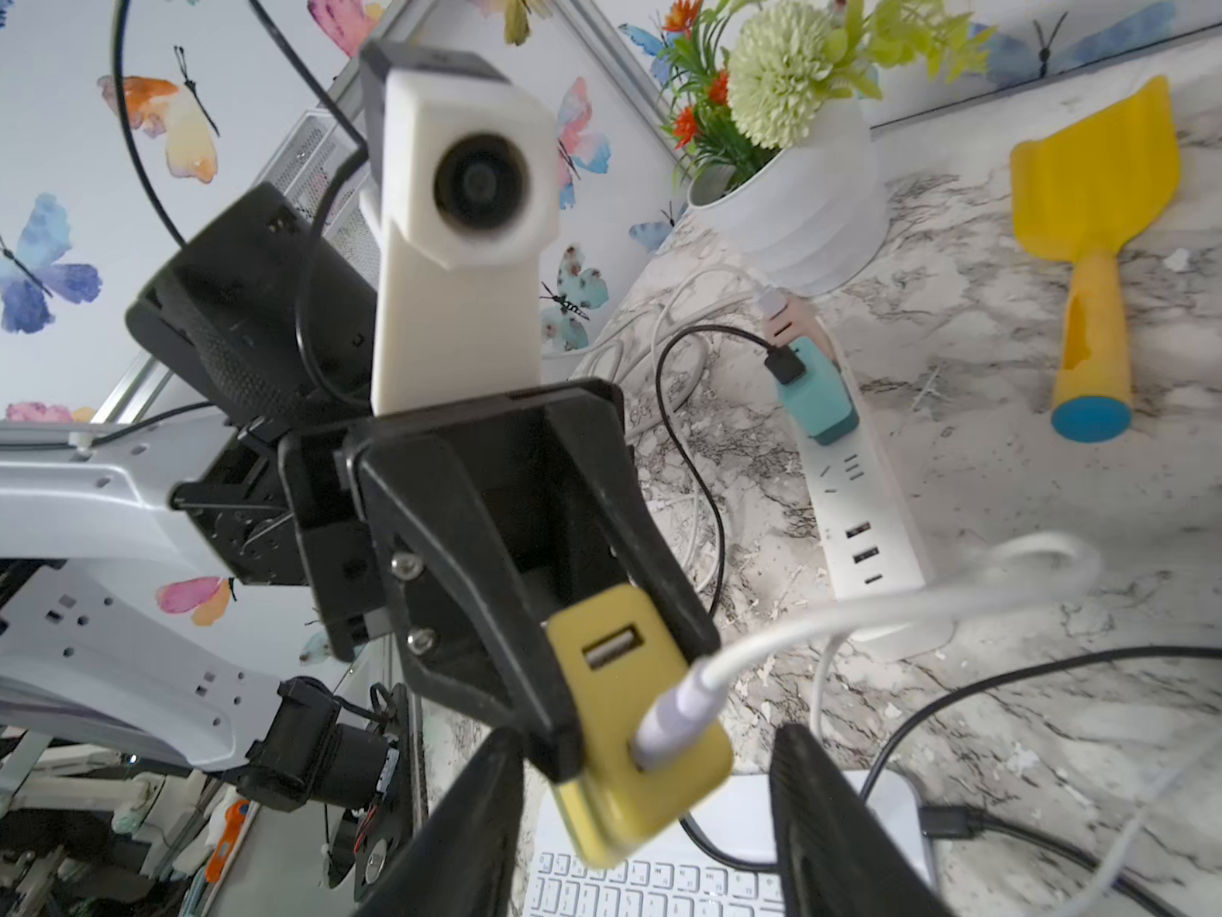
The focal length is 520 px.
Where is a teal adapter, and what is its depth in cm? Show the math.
Position in the image: (817, 395)
Endpoints: (782, 402), (842, 376)
Apparent size = √((842 - 782)² + (402 - 376)²) = 65 px
True size ≈ 3.7 cm
Distance from the camera = focal length × true size / apparent size = 520 × 3.7 / 65 = 29.6 cm
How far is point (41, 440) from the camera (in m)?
0.218
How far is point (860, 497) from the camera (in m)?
0.270
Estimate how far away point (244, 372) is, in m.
0.171
